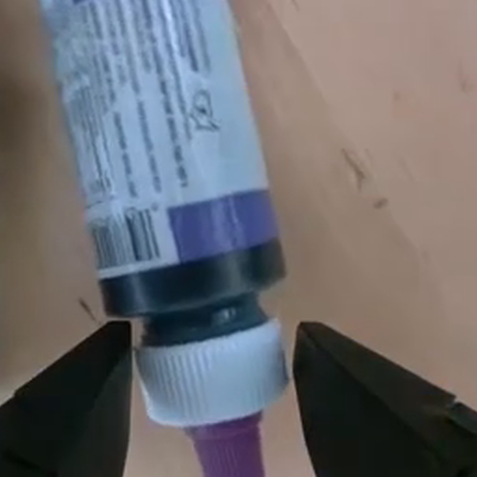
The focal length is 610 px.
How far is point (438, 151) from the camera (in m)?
0.123
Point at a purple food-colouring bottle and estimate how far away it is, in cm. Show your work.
Position in the image: (155, 125)
Edge pixels: (89, 230), (269, 192)
Span in the image = sqrt((269 - 89)^2 + (230 - 192)^2) = 184 px
Actual span: about 3.2 cm
Distance from the camera = focal length * actual span / span in the image = 610 * 3.2 / 184 = 10.6 cm
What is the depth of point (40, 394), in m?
0.075
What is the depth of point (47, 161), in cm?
13.7
